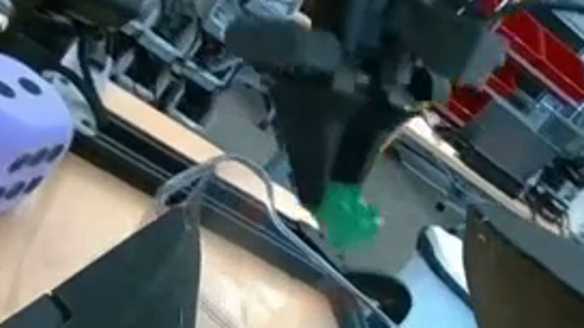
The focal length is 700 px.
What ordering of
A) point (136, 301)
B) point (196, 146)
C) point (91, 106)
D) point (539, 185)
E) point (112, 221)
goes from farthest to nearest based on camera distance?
point (539, 185), point (196, 146), point (91, 106), point (112, 221), point (136, 301)

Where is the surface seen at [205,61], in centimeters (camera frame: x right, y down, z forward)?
(-28.8, -34.0, 224.0)

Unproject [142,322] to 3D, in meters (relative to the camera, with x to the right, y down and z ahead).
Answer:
(-0.016, 0.017, 0.074)

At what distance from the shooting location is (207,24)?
2.159m

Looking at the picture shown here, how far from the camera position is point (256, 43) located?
34.7 centimetres

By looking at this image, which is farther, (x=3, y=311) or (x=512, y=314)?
(x=3, y=311)

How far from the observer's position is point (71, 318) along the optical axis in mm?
68

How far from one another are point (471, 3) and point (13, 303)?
0.315 meters

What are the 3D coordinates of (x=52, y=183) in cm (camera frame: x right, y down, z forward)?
(-18.6, 1.5, 52.9)

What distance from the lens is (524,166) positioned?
8.979 feet

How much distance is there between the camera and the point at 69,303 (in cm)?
7.1

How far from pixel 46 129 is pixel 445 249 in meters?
1.817

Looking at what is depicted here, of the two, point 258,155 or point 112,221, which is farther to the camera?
point 258,155

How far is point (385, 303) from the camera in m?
0.703

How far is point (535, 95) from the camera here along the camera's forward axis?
5.272 m

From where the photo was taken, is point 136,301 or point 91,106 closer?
point 136,301

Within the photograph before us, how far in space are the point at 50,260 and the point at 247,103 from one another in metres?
3.396

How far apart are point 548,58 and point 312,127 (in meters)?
5.240

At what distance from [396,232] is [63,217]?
11.489ft

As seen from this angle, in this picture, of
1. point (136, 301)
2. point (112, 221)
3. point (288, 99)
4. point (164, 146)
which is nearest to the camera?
point (136, 301)

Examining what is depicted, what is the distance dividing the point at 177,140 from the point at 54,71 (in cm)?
18.8

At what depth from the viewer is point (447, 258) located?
2072 millimetres

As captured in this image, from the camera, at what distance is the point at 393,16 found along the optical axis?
389 millimetres
